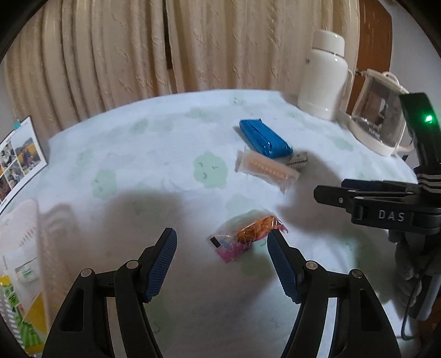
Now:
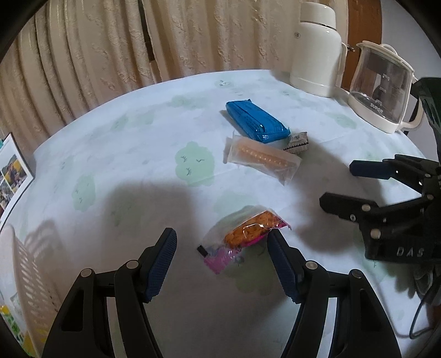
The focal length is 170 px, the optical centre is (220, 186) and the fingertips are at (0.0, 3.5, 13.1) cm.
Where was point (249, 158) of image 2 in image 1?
[257, 170]
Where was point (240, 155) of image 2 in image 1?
[249, 166]
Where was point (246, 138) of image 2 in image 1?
[255, 153]
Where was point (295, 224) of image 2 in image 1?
[292, 228]
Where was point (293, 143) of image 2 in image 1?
[294, 160]
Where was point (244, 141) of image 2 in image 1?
[253, 155]
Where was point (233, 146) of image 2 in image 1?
[244, 158]
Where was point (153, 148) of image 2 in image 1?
[173, 152]
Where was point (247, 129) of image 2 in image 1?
[256, 145]
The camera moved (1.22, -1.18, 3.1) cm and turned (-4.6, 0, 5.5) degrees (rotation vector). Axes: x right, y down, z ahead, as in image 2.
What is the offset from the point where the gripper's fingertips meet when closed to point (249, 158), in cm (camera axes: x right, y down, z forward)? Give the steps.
Match in image 1: (257, 170)
Lens distortion: small
Corrected for the turn = (257, 170) rotated by (4.6, 0, -5.5) degrees = (255, 153)
Disparity in x = 255 − 249 = 6 px, too small to triangulate
Depth ≈ 16.4 cm
Right of the camera = (x − centre x) × depth ÷ focal length = (249 − 220) × 16.4 ÷ 170 = 2.8 cm
Down from the camera = (y − centre y) × depth ÷ focal length = (158 − 186) × 16.4 ÷ 170 = -2.7 cm
Offset = (right, down, depth) − fingertips = (2.8, -2.7, 16.4) − (0.0, 3.5, 13.1) = (2.8, -6.2, 3.3) cm
Between the fingers? no
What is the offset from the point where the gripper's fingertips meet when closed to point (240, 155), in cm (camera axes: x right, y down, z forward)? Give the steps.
Match in image 1: (249, 166)
Lens distortion: small
Corrected for the turn = (249, 166) rotated by (4.6, 0, -5.5) degrees = (247, 149)
Disparity in x = 247 − 240 = 7 px, too small to triangulate
Depth ≈ 16.8 cm
Right of the camera = (x − centre x) × depth ÷ focal length = (240 − 220) × 16.8 ÷ 170 = 2.0 cm
Down from the camera = (y − centre y) × depth ÷ focal length = (155 − 186) × 16.8 ÷ 170 = -3.1 cm
Offset = (right, down, depth) − fingertips = (2.0, -3.1, 16.8) − (0.0, 3.5, 13.1) = (2.0, -6.6, 3.7) cm
Between the fingers? no
